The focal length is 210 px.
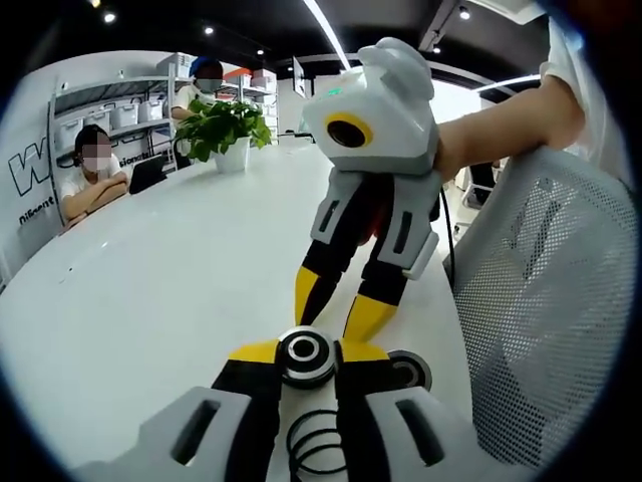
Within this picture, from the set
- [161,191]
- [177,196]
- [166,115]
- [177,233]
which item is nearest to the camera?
[177,233]

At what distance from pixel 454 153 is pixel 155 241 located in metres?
0.418

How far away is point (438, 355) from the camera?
0.125 metres

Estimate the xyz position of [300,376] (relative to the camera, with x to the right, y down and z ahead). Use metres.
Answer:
(-0.009, 0.078, 0.108)

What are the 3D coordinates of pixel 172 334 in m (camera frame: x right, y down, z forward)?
(-0.125, 0.079, 0.141)

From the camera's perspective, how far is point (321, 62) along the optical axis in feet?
13.088

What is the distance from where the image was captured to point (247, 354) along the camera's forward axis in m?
0.085

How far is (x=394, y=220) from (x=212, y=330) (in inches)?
6.38

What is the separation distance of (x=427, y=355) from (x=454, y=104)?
632.9cm

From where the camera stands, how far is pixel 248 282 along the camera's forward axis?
0.205m

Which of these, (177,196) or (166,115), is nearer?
(177,196)

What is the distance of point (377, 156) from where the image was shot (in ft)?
0.370

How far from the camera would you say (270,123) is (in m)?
4.015

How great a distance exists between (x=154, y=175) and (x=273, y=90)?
4306mm

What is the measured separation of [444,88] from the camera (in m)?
3.665

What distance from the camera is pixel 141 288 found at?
18.5 centimetres

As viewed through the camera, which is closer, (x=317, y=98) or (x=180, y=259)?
(x=317, y=98)
